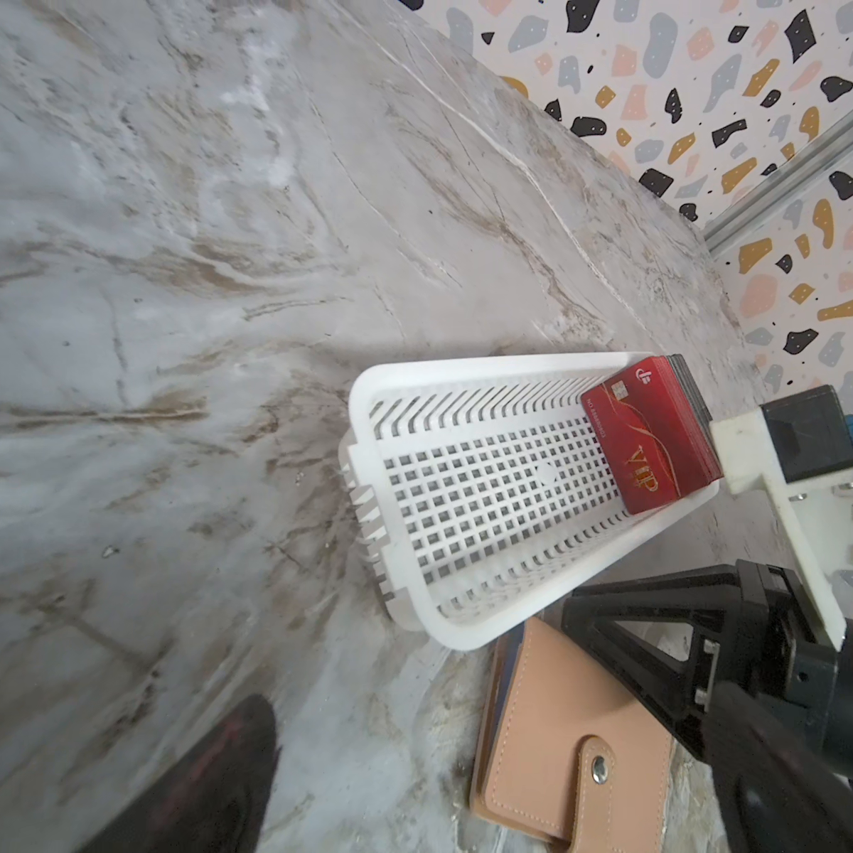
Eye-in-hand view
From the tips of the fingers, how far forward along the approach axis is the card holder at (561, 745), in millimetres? Approximately 68 millimetres.
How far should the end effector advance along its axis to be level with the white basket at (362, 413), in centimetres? 9.3 centimetres in the pointing direction.
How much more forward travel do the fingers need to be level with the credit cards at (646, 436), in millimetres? 216 millimetres from the fingertips.
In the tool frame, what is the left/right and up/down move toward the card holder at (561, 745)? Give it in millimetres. The in-plane displacement from the gripper axis to the card holder at (561, 745) amounts to 31 millimetres to the right and 115 millimetres down.
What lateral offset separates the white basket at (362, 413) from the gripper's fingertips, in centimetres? Around 4.5 centimetres to the left.
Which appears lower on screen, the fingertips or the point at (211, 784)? In the frame, the point at (211, 784) appears lower than the fingertips.
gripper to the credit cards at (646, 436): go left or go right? right
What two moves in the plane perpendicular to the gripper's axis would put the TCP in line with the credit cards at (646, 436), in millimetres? It's 101 millimetres to the right and 48 millimetres down.
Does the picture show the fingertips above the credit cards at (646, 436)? No.
